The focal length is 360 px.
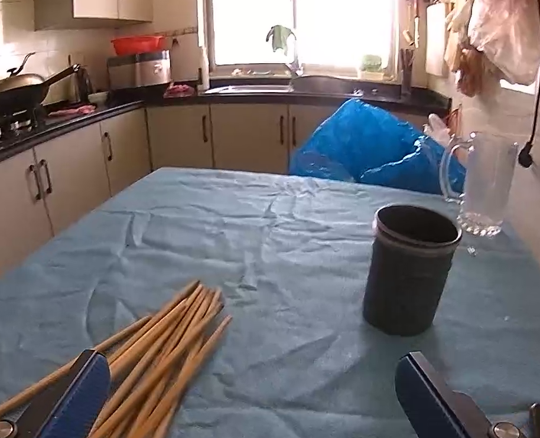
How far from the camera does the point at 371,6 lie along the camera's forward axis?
1.806 m

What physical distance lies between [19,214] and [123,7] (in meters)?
1.400

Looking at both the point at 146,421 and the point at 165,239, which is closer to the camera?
the point at 146,421

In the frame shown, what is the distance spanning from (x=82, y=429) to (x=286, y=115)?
5.214 feet

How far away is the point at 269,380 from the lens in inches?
10.42

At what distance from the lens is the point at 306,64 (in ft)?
6.746

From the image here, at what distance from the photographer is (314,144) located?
879 millimetres

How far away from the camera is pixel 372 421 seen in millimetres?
226

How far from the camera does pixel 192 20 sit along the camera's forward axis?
6.499 ft

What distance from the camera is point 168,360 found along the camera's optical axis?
263mm

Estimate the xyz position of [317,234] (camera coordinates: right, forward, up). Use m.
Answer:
(0.064, 0.488, -0.021)

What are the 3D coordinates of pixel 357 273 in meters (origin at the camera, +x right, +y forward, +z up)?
(0.101, 0.407, -0.061)

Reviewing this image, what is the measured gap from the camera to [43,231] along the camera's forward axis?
3.695ft

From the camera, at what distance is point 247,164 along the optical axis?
1719 millimetres

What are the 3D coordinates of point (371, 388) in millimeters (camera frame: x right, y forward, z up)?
(81, 255, -132)

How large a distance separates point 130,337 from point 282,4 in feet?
7.136

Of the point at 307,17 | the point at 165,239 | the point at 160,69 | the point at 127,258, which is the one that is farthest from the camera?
the point at 307,17

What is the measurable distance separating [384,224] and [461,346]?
139 mm

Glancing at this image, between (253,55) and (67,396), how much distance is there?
230.8cm

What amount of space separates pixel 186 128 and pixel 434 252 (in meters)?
1.604

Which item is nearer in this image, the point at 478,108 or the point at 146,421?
the point at 146,421

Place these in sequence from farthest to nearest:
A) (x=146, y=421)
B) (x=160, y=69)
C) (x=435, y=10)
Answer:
(x=160, y=69) > (x=435, y=10) > (x=146, y=421)

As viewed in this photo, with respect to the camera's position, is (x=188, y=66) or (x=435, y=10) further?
(x=188, y=66)
